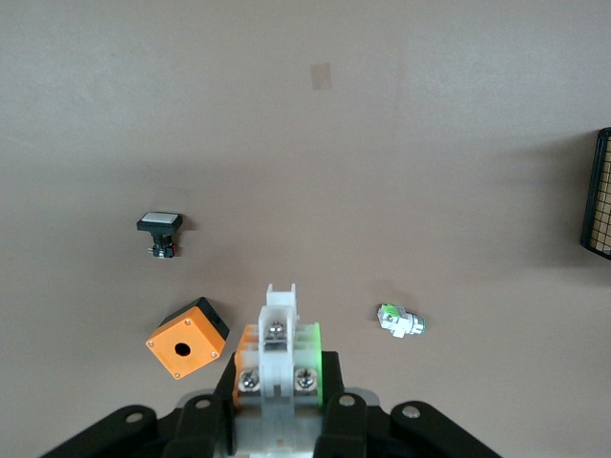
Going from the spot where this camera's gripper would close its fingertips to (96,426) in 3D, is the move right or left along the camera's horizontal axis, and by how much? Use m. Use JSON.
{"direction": "left", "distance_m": 0.050}

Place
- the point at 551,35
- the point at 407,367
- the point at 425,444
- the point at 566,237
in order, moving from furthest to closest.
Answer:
the point at 407,367 → the point at 566,237 → the point at 551,35 → the point at 425,444

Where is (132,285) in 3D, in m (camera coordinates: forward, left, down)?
(0.544, 0.261, 0.078)

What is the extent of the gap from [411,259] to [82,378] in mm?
557

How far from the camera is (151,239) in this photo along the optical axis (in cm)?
52.1

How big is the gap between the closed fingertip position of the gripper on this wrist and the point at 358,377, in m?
0.459

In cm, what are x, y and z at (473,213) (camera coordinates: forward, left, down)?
(49.9, -22.3, -2.7)

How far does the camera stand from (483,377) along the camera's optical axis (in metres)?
0.578

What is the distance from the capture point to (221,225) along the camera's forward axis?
0.513 m

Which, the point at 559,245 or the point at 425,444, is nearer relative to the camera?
the point at 425,444

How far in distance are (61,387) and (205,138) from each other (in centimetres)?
48.2

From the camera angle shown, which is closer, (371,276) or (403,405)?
(403,405)

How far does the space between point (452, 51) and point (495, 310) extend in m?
0.363

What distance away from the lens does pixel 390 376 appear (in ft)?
1.906

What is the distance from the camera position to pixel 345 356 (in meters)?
0.572

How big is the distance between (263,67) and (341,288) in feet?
1.029

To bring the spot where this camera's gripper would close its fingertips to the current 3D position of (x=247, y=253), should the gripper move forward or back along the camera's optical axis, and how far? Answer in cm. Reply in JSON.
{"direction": "forward", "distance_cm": 36.0}

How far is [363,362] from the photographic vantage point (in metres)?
0.574

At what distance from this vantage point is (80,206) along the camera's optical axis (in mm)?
509

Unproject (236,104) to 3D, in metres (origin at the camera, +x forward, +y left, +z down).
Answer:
(0.464, 0.091, -0.162)

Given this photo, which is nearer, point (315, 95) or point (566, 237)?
point (315, 95)

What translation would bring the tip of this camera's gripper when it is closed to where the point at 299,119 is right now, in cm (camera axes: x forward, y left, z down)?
(30.3, 0.1, -20.6)

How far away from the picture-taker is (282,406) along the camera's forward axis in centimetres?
12.4

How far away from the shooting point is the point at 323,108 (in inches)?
18.22

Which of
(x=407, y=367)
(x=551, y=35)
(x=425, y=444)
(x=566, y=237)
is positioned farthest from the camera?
(x=407, y=367)

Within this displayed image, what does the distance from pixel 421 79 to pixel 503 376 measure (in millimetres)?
463

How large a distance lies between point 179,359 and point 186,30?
0.422 metres
